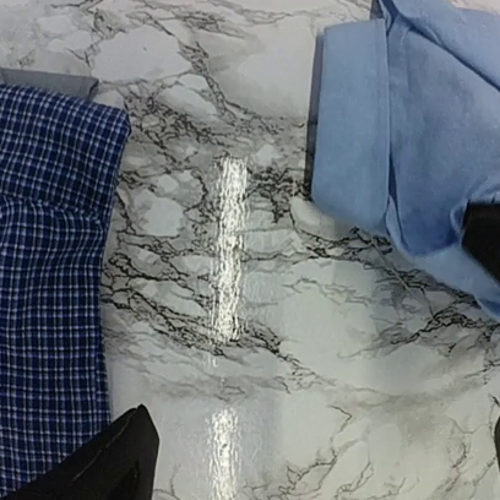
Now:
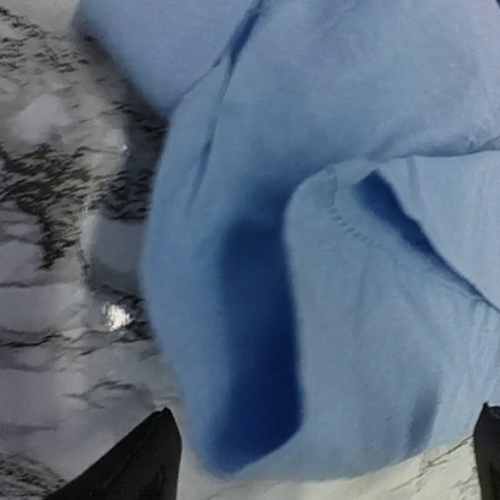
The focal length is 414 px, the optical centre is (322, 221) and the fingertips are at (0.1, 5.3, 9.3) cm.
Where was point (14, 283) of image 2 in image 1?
[260, 229]
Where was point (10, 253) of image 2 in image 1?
[258, 215]
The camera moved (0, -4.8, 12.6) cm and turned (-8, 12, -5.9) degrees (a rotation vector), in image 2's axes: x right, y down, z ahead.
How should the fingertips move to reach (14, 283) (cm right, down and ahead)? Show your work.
Same point in image 1: (260, 229)
Lens distortion: too large to triangulate
Depth ~ 8.4 cm
Right of the camera ~ -7.9 cm
Down from the camera ~ 1.6 cm
From the fingertips = (right, down, depth) - fingertips = (-7.9, 1.6, 8.4) - (0.1, 5.3, 9.3) = (-8.0, -3.7, -0.9) cm
If I closed now, would that point be between the fingertips? no
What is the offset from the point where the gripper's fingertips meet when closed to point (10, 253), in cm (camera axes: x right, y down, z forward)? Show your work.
Same point in image 1: (258, 215)
Lens distortion: too large to triangulate
Depth ~ 8.4 cm
Right of the camera ~ -7.9 cm
Down from the camera ~ 0.8 cm
From the fingertips = (right, down, depth) - fingertips = (-7.9, 0.8, 8.4) - (0.1, 5.3, 9.3) = (-8.0, -4.5, -0.9) cm
If I closed now, would that point be between the fingertips? no
